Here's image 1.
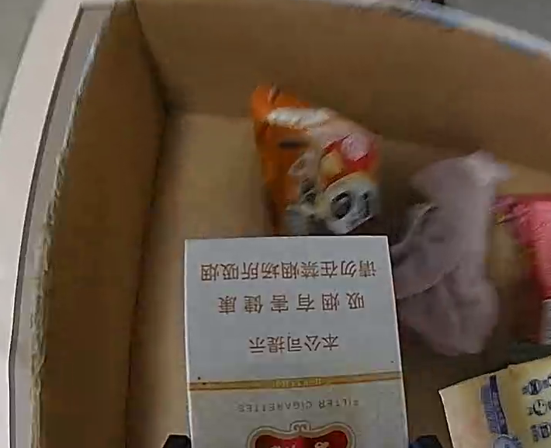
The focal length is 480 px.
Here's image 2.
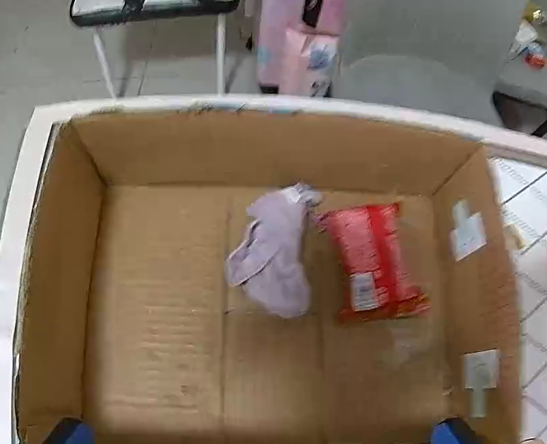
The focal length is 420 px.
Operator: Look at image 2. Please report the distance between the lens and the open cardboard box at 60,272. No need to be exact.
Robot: 278 millimetres
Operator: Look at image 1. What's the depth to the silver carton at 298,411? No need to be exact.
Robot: 108 millimetres
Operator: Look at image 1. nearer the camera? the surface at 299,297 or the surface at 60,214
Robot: the surface at 299,297
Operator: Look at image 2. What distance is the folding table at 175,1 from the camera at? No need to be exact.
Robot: 897 millimetres
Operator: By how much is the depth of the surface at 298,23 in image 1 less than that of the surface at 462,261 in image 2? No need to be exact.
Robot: 152 millimetres
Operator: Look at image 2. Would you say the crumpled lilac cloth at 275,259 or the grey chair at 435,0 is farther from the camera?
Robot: the grey chair
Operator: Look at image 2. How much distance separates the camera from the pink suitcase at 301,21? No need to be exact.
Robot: 961 millimetres
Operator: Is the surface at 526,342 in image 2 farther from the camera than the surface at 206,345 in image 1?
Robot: yes
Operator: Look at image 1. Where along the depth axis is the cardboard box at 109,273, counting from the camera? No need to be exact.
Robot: 197 millimetres
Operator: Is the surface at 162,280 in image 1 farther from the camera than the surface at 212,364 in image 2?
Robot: no
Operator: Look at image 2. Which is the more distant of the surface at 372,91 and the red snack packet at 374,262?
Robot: the surface at 372,91
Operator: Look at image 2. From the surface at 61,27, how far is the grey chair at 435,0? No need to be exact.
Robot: 1397 millimetres
